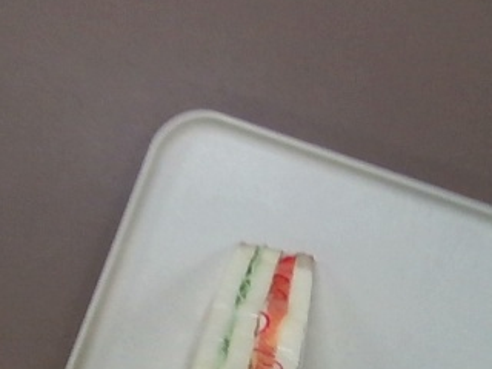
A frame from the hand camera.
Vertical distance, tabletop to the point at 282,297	3.8 cm
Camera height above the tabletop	36.5 cm
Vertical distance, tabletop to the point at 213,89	0.0 cm
